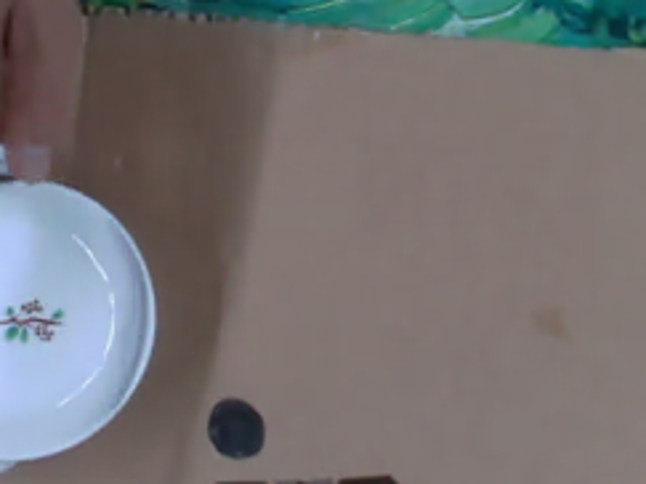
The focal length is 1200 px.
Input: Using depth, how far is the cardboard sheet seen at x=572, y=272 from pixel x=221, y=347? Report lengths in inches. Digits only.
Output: 5.3
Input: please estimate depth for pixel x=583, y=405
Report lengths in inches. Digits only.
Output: 17.5
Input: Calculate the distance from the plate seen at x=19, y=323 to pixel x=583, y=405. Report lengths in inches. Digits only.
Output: 8.3
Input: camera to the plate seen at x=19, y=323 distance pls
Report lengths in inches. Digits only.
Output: 17.9
